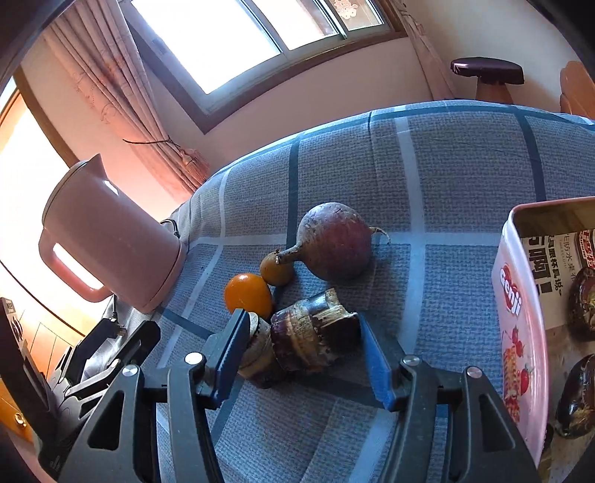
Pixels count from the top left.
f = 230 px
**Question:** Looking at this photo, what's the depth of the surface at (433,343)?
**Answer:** ~3.9 inches

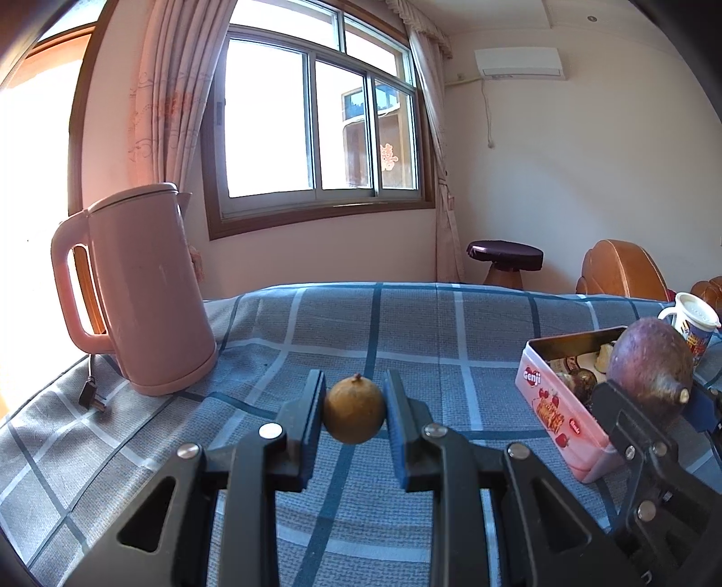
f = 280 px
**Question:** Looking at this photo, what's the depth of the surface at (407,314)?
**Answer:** ~13.1 inches

